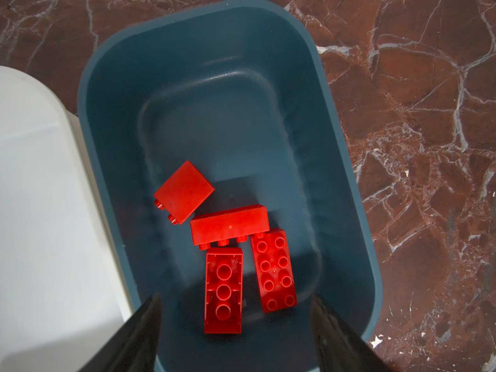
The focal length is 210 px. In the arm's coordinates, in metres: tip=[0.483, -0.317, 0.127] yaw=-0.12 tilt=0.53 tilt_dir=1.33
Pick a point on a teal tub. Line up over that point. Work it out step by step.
Teal tub: at (105, 137)
Going straight down, the gripper lands at: (226, 258)
Offset right in the picture: about -0.085 m
Offset up in the picture: about 0.087 m
Picture right, in the arm's axes = (cos(yaw), sin(yaw)) = (cos(-0.12), sin(-0.12)) = (0.993, -0.120)
Picture up, in the arm's axes = (-sin(yaw), cos(yaw)) = (0.120, 0.993)
Move = offset right * picture right + offset up * picture up = -0.085 * (0.993, -0.120) + 0.087 * (0.120, 0.993) = (-0.074, 0.097) m
New position = tip + move = (0.483, -0.317) + (-0.074, 0.097) = (0.409, -0.220) m
Length of the move = sqrt((-0.074)^2 + 0.097^2) = 0.122 m
Lined up to begin with (within 0.02 m)? 0.122 >= 0.02, so no
